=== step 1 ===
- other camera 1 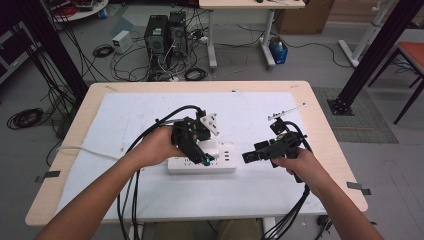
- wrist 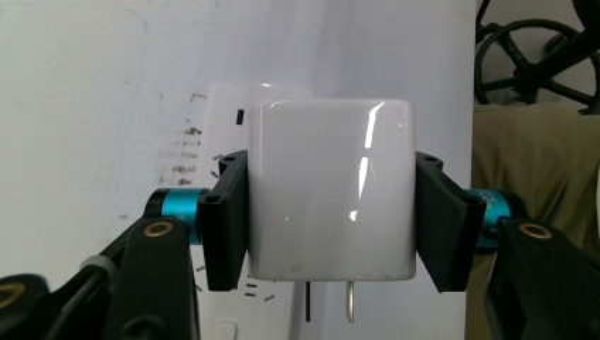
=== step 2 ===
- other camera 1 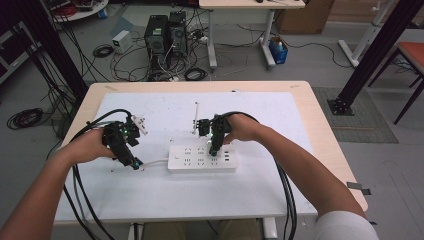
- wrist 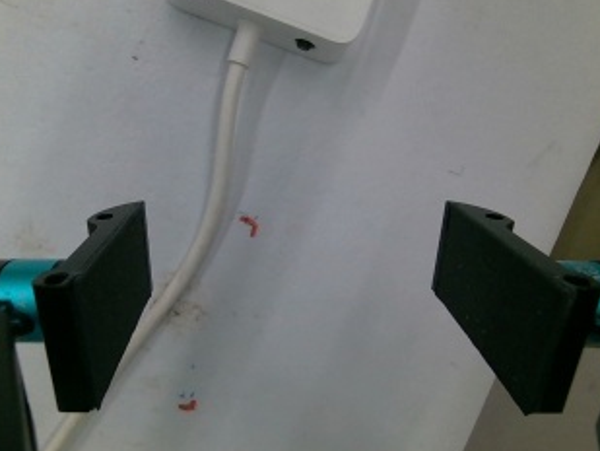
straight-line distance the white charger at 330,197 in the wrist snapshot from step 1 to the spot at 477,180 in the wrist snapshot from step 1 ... 35.7 cm
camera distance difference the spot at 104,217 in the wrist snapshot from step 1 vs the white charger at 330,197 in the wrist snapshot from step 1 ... 18.1 cm
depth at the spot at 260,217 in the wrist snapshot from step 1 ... 8.8 cm
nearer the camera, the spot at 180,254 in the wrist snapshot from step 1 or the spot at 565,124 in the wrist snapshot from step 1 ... the spot at 180,254 in the wrist snapshot from step 1
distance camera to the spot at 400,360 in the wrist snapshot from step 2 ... 22.1 cm
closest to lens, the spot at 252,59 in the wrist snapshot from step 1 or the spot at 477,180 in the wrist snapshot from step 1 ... the spot at 252,59 in the wrist snapshot from step 1
